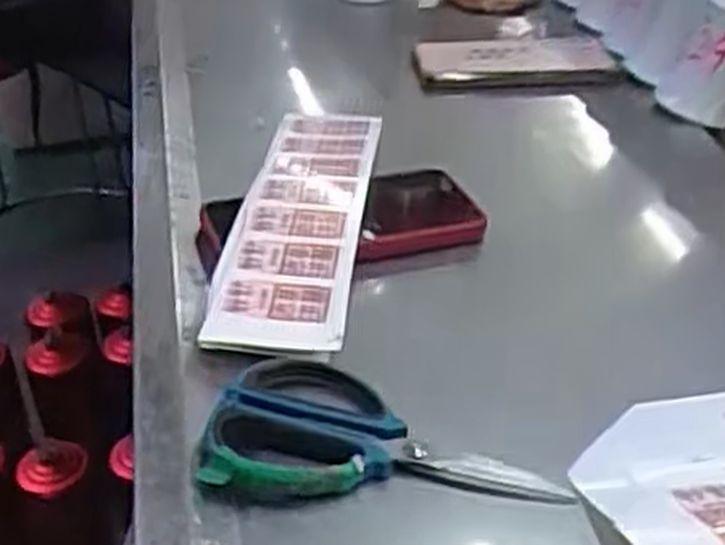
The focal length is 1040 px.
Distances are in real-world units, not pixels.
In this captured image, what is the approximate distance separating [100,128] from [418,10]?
110.6cm

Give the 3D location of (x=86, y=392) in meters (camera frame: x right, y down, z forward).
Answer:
(-0.336, 0.146, 1.240)

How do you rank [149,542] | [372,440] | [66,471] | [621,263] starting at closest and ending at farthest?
[149,542]
[372,440]
[66,471]
[621,263]

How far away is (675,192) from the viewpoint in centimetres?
93.6

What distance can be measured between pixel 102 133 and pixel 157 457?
5.359ft

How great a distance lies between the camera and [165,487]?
1.514 ft

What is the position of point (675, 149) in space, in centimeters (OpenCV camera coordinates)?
(26.0, -10.2, 89.2)

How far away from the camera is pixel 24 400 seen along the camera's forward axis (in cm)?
125.7

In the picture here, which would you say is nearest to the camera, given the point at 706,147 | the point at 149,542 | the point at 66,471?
the point at 149,542

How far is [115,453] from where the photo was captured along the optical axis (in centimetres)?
108.0

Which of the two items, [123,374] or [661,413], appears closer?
[661,413]

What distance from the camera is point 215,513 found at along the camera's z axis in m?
0.452

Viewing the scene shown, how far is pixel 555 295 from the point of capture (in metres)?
1.277

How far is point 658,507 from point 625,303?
2.730ft

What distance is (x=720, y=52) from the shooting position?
0.794 metres

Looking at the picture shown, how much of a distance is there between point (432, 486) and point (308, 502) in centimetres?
5.7

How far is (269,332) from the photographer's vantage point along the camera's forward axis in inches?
21.61

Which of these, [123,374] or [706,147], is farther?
[123,374]

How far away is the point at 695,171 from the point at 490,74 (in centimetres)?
19.1

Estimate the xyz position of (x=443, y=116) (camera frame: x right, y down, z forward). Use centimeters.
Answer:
(7.8, -15.1, 102.8)

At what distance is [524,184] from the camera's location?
110.1 centimetres

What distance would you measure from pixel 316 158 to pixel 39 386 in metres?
0.679

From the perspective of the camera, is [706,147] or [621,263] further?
[621,263]
